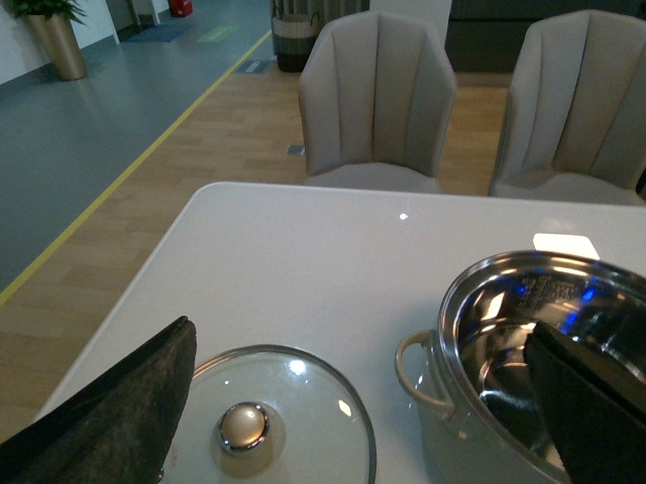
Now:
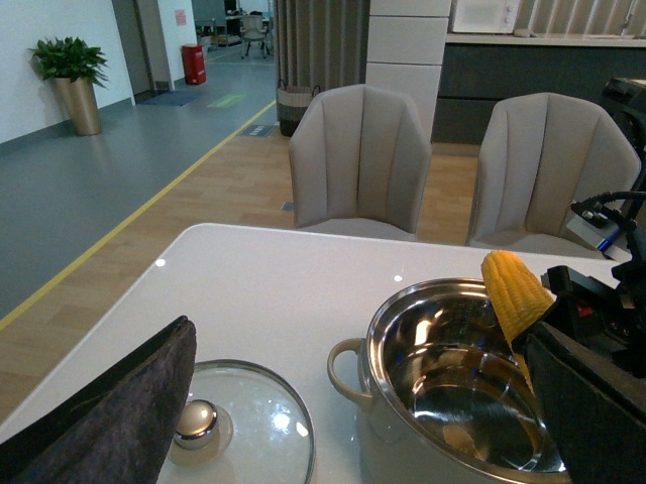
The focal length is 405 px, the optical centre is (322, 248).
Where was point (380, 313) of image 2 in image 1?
[447, 297]
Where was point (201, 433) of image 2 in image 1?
[254, 442]
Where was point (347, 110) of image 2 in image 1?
[361, 41]
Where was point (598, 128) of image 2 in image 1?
[644, 51]
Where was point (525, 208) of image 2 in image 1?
[554, 145]
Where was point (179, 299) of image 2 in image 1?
[201, 273]
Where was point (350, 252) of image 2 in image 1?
[381, 209]
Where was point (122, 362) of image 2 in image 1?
on the gripper
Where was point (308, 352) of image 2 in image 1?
[351, 329]
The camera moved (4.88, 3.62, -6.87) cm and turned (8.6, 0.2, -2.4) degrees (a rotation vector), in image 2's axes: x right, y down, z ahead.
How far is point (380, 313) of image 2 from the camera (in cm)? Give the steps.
Same point in image 1: (447, 297)
Lens distortion: small
Corrected for the turn = (447, 297) rotated by (-8.6, -0.2, 2.4) degrees = (446, 366)
Disparity in x = 446 − 380 = 66 px
Pixels from centre = 446 − 322 = 124 px
Depth = (focal length × move right − pixels from centre × move ahead) / disparity = (405 × 4.88 − 124 × (-6.87)) / 66 = (1976.4 − (-851.88)) / 66 = 2828.28 / 66 = 42.9 cm
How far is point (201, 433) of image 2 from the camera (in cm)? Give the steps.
Same point in image 1: (254, 442)
Lens distortion: small
Corrected for the turn = (254, 442) rotated by (-8.6, -0.2, 2.4) degrees = (236, 520)
Disparity in y = 520 − 433 = 87 px
Pixels from centre = 520 − 248 = 272 px
Depth = (focal length × move down − pixels from centre × move ahead) / disparity = (405 × 3.62 − 272 × (-6.87)) / 87 = (1466.1 − (-1868.64)) / 87 = 3334.74 / 87 = 38.3 cm
